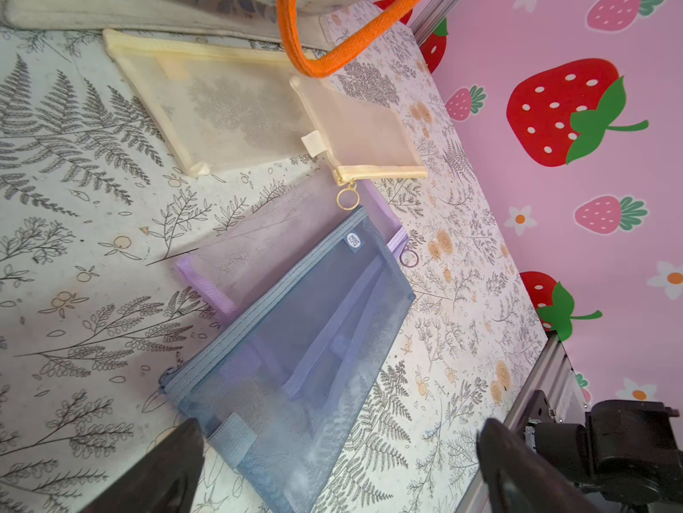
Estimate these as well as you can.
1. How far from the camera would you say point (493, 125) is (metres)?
0.618 m
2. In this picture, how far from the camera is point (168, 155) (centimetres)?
22.1 cm
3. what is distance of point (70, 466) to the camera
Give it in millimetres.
138 mm
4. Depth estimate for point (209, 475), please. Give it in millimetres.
168 mm
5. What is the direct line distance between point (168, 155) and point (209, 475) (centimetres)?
20.7 cm
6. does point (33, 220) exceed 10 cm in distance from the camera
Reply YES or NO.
YES
